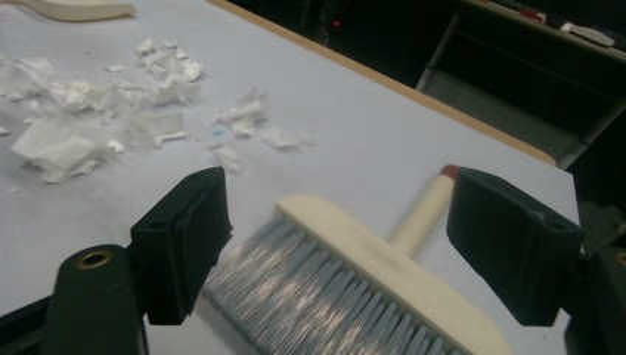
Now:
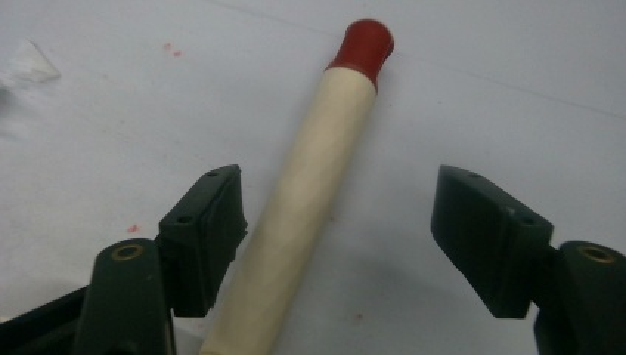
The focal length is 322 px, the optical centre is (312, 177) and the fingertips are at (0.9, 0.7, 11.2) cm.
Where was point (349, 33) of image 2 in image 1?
[444, 168]
